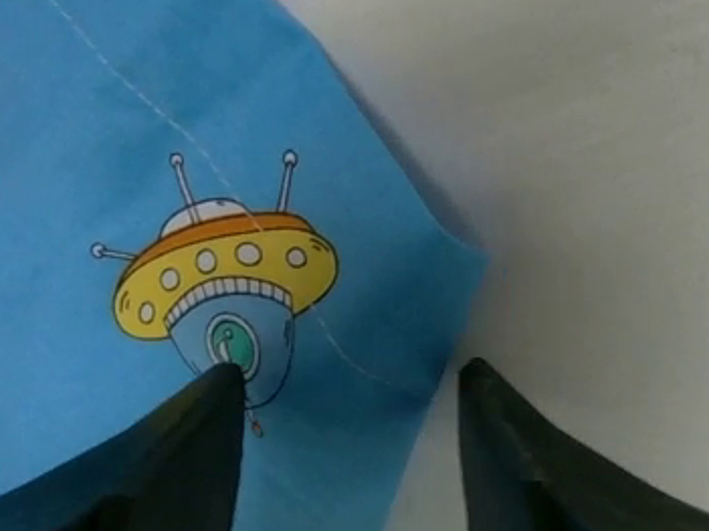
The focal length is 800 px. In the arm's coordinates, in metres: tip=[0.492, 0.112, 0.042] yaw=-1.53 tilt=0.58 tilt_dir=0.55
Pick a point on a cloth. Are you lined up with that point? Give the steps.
Cloth: at (53, 172)
Spot straight below the gripper: (362, 360)
Gap right in the image ≈ -0.064 m
Gap up in the image ≈ 0.035 m
Image right, in the arm's axes = (cos(yaw), sin(yaw)) = (cos(-1.53), sin(-1.53)) = (0.041, -0.999)
Image up, in the arm's axes = (-sin(yaw), cos(yaw)) = (0.999, 0.041)
Move = gap right × image right + gap up × image up = -0.064 × (0.041, -0.999) + 0.035 × (0.999, 0.041) = (0.032, 0.065) m
Target = tip + move = (0.492, 0.112) + (0.032, 0.065) = (0.524, 0.177) m
Length of the move = √(0.032² + 0.065²) = 0.072 m
Lined up (within 0.02 m)? 0.072 ≥ 0.02, so no
